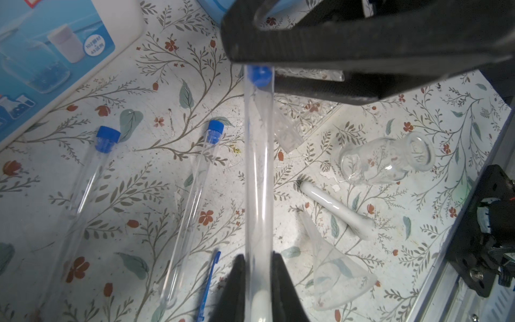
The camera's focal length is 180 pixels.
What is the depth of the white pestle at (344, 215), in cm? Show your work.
Actual size ≈ 9.1 cm
Opposite edges: (300, 189), (375, 233)
Apparent size = √((375 − 300)² + (233 − 189)²) = 87 px
Depth = focal length × actual size ÷ apparent size = 180 × 9.1 ÷ 87 = 18.8 cm
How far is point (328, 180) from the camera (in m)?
0.221
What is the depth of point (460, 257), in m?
0.241
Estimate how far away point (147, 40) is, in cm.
19.9
